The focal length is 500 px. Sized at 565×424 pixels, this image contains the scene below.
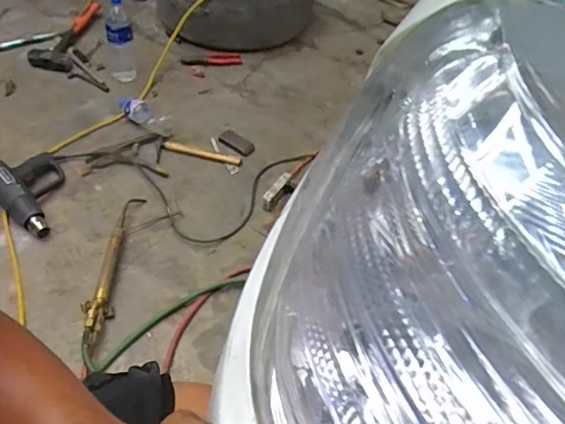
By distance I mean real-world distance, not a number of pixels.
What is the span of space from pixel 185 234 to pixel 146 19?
100.1cm

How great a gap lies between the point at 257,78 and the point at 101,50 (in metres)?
0.504

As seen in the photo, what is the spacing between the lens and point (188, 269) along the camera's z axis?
104.4 cm

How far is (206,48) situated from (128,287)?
922 millimetres

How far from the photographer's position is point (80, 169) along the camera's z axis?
1.207m

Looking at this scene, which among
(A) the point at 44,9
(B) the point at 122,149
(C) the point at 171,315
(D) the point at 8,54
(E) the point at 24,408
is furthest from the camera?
(A) the point at 44,9

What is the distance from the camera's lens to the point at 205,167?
4.180 ft

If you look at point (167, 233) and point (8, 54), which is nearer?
point (167, 233)

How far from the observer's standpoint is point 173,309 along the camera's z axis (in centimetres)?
99.6

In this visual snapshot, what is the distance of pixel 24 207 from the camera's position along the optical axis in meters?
1.056

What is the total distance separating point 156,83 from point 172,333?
843 mm

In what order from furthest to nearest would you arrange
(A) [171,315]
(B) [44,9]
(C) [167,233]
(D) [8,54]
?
(B) [44,9]
(D) [8,54]
(C) [167,233]
(A) [171,315]

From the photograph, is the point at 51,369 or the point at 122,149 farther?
the point at 122,149

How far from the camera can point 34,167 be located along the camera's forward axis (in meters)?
1.187

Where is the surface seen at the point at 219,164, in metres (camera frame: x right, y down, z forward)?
(-0.166, -0.125, 1.280)

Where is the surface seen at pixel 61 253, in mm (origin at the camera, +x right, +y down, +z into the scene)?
(-477, 90, 1040)

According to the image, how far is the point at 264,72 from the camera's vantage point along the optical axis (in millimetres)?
1681

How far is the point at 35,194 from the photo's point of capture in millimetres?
1084

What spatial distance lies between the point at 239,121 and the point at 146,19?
0.592m

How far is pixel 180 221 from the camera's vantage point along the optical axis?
1.128 m

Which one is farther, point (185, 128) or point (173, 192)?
point (185, 128)

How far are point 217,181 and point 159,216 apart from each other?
0.597ft

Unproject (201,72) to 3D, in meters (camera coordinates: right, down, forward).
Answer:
(-0.265, -0.453, 1.591)
